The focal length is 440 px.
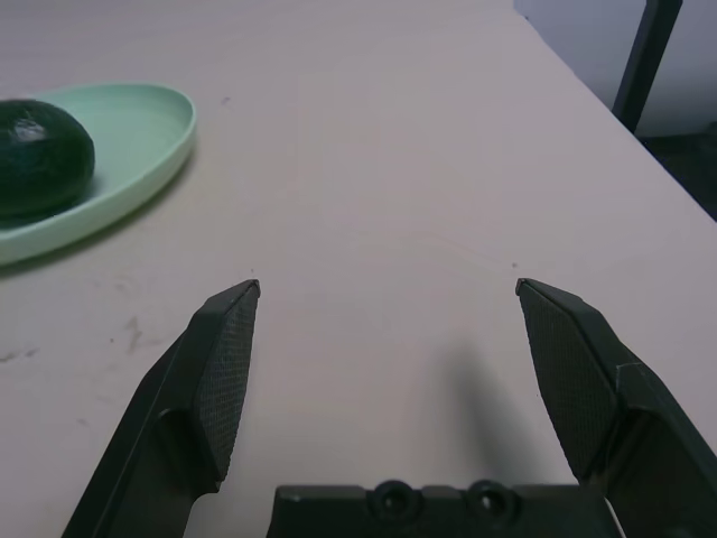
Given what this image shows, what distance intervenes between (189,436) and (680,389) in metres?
0.157

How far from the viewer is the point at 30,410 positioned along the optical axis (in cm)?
16.1

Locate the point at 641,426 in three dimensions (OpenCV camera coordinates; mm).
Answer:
(50, 28, 76)

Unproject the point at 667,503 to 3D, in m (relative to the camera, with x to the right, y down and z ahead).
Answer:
(0.051, 0.038, 0.071)

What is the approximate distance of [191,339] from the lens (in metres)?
0.093

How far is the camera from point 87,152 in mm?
233

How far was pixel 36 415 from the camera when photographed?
16.0 cm

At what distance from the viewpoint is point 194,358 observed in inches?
3.46

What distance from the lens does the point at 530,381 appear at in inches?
6.19

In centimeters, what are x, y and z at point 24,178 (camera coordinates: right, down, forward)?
(-15.9, -4.3, 21.1)

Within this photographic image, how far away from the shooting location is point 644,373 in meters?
0.081

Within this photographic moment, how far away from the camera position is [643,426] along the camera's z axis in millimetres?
76

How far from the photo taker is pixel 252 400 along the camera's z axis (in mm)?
158
